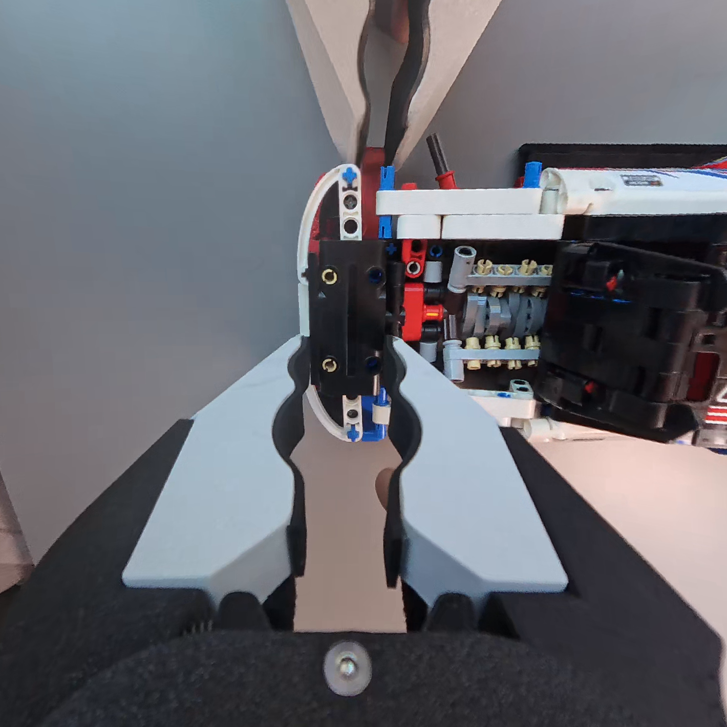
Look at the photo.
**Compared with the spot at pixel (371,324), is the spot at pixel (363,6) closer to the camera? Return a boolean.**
true

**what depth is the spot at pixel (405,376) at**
4.4 inches

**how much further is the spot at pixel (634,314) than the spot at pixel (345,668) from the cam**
2.6 inches

